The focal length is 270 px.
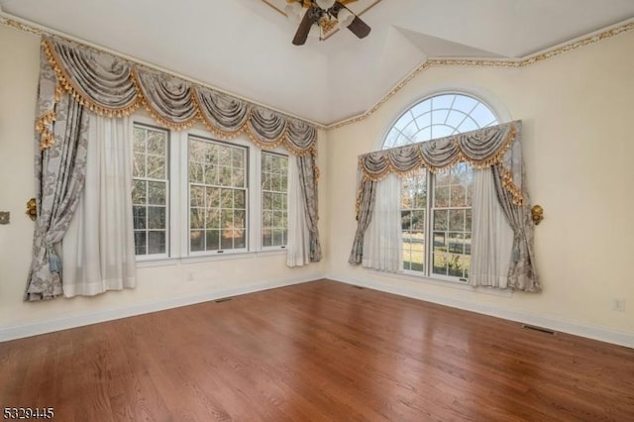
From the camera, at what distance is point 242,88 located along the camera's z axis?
4273mm

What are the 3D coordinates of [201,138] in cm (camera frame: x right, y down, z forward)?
(-175, -110, 405)

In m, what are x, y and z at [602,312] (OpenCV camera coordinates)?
(3.04, 1.08, 2.84)

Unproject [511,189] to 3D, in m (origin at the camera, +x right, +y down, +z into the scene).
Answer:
(2.40, -0.26, 3.30)

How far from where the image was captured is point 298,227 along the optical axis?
5.17 m

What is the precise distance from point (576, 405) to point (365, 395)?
1438 millimetres

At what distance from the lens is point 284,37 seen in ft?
12.8

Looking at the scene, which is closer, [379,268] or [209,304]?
[209,304]

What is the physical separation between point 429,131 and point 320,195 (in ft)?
8.10

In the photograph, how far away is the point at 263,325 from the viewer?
3164 millimetres

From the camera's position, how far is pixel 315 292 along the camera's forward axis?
4598mm

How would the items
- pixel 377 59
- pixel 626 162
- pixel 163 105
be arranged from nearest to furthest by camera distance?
pixel 626 162
pixel 163 105
pixel 377 59

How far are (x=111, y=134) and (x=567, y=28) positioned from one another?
5.34 meters

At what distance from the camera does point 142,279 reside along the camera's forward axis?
11.4 feet

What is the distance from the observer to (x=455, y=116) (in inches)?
156

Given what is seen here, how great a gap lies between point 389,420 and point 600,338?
279cm

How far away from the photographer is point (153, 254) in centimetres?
360

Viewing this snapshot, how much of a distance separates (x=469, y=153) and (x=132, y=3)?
441cm

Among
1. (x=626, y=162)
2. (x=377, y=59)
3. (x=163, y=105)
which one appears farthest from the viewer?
(x=377, y=59)

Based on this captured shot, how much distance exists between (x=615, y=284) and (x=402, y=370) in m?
2.53

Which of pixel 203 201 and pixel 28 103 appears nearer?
pixel 28 103

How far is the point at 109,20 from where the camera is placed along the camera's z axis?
2979 mm

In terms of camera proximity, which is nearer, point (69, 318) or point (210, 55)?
point (69, 318)
